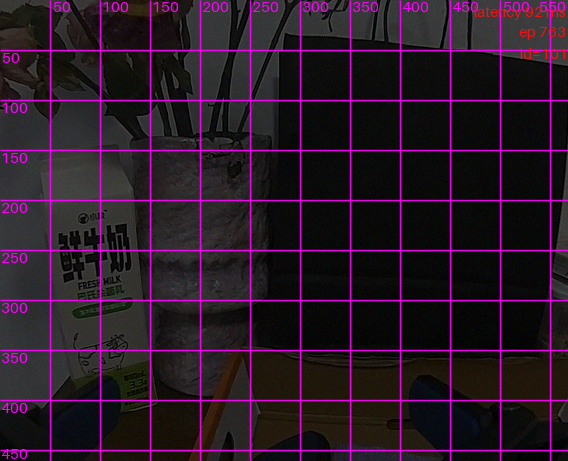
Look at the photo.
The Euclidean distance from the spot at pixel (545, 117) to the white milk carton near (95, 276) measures 391 millimeters.
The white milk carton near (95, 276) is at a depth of 333 millimeters.
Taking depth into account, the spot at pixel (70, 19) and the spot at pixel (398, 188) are 322 millimeters apart.
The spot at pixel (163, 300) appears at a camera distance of 367 millimeters.
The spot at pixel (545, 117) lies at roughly 328 millimeters from the camera.
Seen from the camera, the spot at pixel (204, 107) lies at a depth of 458 millimeters.
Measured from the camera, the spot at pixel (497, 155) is 344 millimeters away.
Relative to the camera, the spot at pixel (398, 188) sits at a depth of 361 millimeters.
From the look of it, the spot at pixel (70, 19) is 340 millimeters from the camera.
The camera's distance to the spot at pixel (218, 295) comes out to 367 millimeters.
